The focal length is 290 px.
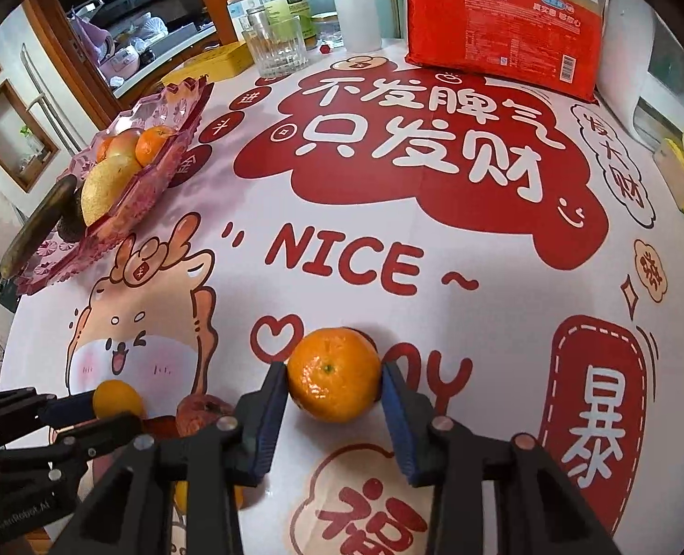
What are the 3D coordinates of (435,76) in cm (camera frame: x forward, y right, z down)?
(27.2, 11.4, -24.7)

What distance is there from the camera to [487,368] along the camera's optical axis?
0.12 metres

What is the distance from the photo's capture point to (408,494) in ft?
0.33

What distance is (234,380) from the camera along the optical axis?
0.457ft

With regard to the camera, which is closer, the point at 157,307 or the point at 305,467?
the point at 305,467

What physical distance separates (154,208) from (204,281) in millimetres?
124

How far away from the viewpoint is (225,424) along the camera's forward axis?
0.07m

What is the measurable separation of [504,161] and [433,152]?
0.195 feet

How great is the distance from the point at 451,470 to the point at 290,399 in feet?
0.31

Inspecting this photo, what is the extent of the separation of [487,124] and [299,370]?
0.851 ft

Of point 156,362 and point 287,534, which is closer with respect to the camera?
point 287,534

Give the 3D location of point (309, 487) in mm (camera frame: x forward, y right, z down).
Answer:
(109, -15, 99)

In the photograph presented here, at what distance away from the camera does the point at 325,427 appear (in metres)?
0.12

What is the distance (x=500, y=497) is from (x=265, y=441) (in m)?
0.07

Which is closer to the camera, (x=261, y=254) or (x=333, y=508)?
(x=333, y=508)

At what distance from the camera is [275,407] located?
90mm

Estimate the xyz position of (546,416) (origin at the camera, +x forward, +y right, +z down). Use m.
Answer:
(0.105, 0.105, 0.069)

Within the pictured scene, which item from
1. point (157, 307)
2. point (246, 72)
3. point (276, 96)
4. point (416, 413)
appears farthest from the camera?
point (246, 72)

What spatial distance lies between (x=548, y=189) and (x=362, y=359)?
192 mm

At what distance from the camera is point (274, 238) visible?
179 mm

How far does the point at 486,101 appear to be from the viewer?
9.29 inches

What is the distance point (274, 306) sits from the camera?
0.16m

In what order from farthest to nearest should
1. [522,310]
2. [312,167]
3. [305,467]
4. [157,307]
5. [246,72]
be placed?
[246,72] → [312,167] → [157,307] → [522,310] → [305,467]
